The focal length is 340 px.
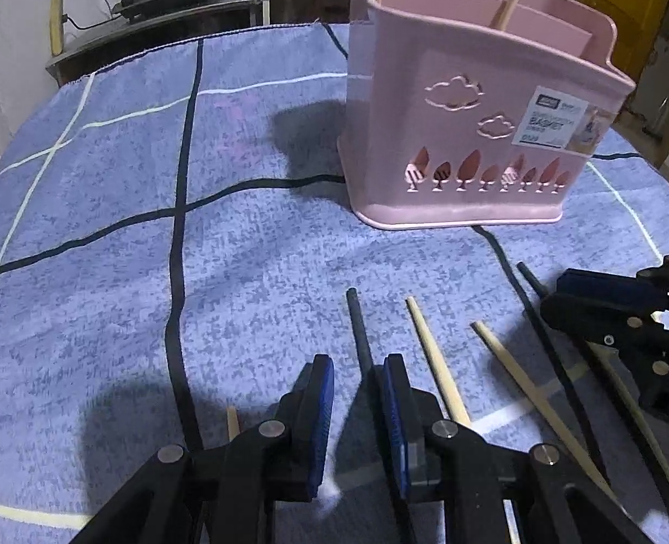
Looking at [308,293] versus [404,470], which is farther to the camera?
[308,293]

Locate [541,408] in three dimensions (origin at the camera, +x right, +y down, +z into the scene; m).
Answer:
(0.090, 0.060, 0.118)

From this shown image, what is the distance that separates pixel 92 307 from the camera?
136 millimetres

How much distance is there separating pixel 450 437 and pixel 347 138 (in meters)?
0.17

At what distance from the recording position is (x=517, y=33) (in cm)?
12.5

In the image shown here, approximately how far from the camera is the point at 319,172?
195mm

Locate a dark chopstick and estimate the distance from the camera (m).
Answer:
(360, 328), 0.139 m

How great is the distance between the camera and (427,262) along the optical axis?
0.16 metres

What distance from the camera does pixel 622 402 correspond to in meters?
0.12

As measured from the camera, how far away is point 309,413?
8.7 cm

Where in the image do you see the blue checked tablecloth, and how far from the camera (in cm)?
(93, 202), 17.9 cm

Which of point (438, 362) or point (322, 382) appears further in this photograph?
point (438, 362)

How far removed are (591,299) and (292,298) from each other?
0.13 metres

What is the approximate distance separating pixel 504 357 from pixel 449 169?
0.09 meters

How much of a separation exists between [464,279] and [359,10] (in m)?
0.14

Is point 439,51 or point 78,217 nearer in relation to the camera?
point 439,51

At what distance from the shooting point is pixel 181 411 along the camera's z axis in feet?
0.37

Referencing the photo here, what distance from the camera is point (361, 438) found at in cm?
11.4

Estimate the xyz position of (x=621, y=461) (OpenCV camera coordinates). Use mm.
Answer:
(139, 94, 98)
